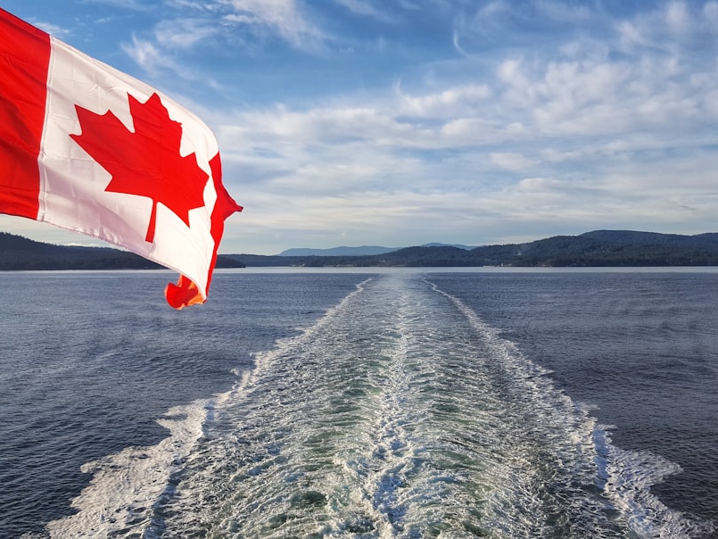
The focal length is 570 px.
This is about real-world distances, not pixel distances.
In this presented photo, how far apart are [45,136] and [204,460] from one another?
880 cm

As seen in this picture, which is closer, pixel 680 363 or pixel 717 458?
pixel 717 458

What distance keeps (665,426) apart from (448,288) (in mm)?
63094

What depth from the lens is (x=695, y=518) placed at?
10.4 m

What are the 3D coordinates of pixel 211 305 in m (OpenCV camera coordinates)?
(-14.02, 3.45, 53.82)

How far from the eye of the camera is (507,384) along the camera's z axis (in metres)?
20.0

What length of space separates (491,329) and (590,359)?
30.7 feet

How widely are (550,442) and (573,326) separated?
2547 cm

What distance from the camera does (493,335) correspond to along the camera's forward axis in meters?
32.0

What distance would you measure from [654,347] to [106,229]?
2915 cm

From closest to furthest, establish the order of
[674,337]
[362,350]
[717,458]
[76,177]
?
[76,177] → [717,458] → [362,350] → [674,337]

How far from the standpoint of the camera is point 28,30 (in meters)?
5.36

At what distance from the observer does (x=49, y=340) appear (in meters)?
30.3

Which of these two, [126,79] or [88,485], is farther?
[88,485]

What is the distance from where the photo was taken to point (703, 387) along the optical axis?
20.4m

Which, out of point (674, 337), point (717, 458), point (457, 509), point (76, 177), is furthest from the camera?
point (674, 337)

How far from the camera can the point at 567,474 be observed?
11951 millimetres

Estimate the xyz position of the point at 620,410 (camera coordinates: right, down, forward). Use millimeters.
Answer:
(7666, 4162, 17242)

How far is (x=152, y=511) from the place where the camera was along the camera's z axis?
32.4 ft

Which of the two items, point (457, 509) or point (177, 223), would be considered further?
point (457, 509)

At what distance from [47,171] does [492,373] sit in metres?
18.6

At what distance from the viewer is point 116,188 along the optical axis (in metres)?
5.96

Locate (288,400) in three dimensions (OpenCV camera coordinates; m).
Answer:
(-2.13, 3.94, 17.16)
